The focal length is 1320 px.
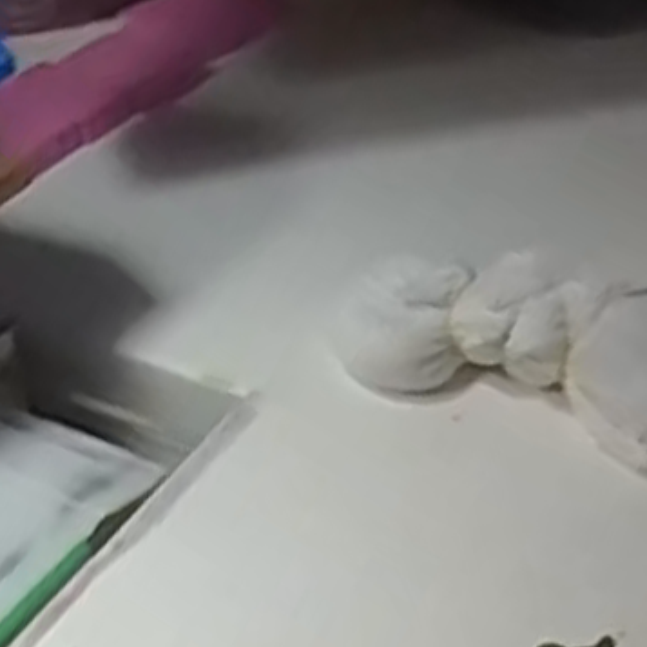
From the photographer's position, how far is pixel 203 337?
59.0 centimetres

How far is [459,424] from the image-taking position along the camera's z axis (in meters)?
0.540

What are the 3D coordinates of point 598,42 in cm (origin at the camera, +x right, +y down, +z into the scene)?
(16.0, -16.3, 79.2)

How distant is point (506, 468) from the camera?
20.58 inches

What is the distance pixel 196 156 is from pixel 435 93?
0.178 m

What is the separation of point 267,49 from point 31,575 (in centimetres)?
44.0

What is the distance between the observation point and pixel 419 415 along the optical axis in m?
0.544

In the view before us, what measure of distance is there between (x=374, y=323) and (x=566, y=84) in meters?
0.311

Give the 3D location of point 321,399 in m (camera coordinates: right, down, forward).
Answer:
(-0.001, 0.032, 0.552)

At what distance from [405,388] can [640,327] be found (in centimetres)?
9.8

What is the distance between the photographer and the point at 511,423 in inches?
21.05

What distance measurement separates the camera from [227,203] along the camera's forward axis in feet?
2.175

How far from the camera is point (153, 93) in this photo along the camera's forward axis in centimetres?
78.4

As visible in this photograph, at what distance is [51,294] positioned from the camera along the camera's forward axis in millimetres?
630

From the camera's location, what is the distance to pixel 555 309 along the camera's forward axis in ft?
1.714

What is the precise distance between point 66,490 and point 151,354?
9.8cm

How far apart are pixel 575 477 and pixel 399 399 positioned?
0.080m

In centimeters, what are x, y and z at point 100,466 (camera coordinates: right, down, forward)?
(-9.1, 5.8, 53.0)
